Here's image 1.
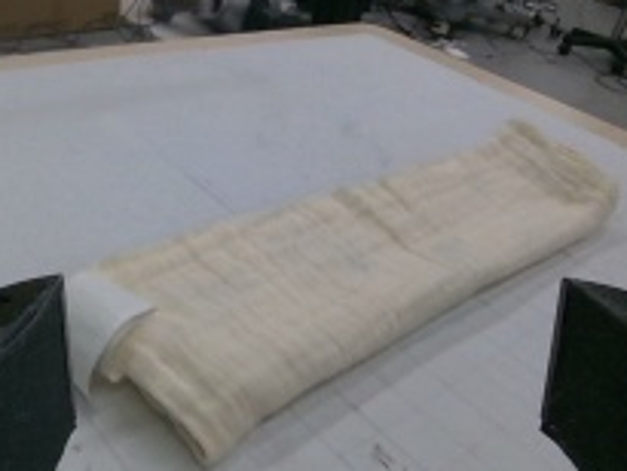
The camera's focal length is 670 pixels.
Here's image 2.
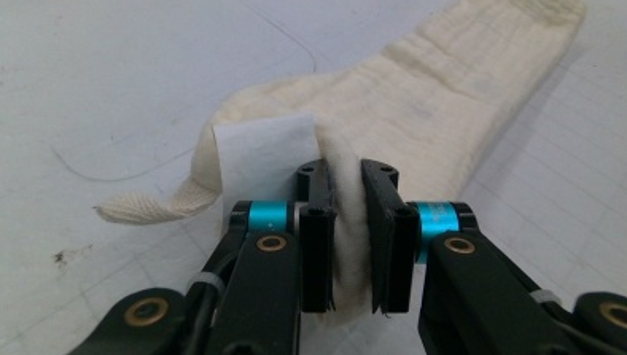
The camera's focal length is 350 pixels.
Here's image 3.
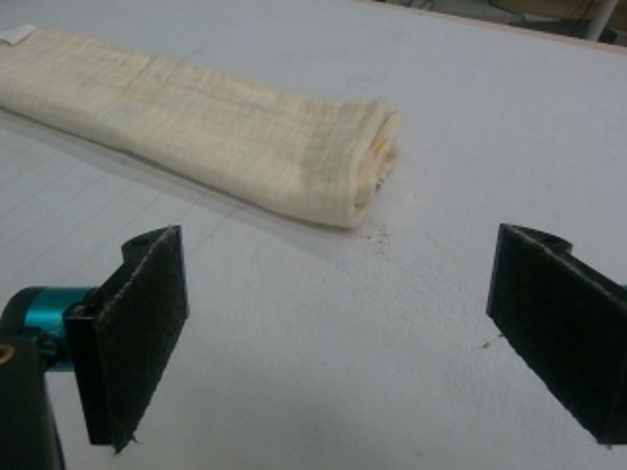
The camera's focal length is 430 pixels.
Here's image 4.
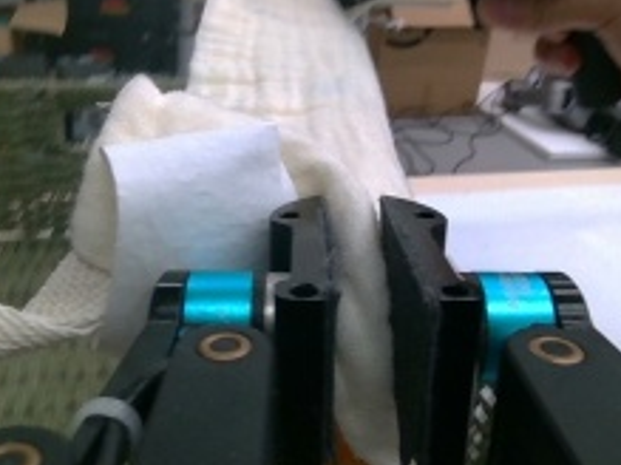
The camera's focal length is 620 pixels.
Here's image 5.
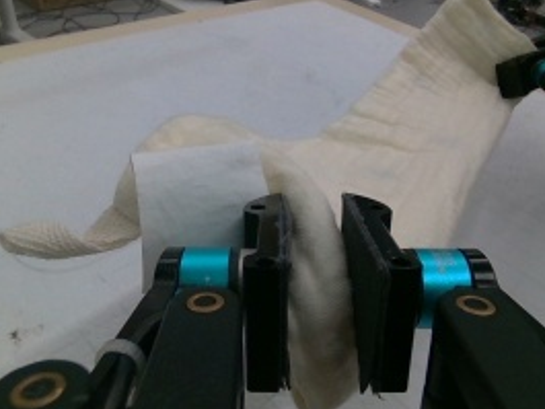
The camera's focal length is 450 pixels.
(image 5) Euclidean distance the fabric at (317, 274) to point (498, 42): 24.4 cm
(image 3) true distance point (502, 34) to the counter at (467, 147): 19.2 cm
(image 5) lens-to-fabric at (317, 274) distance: 9.7 cm
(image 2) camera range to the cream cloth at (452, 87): 18.3 cm
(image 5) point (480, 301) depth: 7.1 cm
